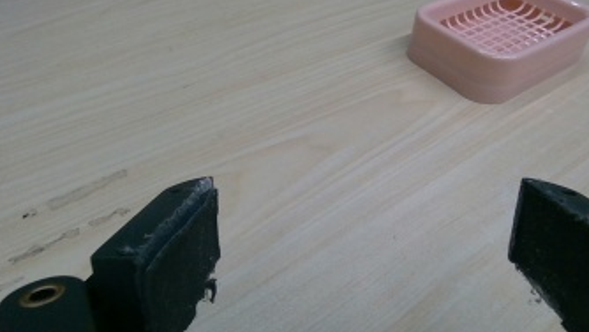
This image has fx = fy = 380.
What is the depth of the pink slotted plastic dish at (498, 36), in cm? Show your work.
Actual size ≈ 11.3 cm
Edge pixels: (420, 9), (564, 67)
Size in the image = √((564 - 420)² + (67 - 9)²) = 155 px
Depth = focal length · actual size / size in the image = 380 · 11.3 / 155 = 27.7 cm
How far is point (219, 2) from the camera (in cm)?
33.8
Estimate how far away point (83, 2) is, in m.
0.33
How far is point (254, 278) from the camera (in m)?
0.17
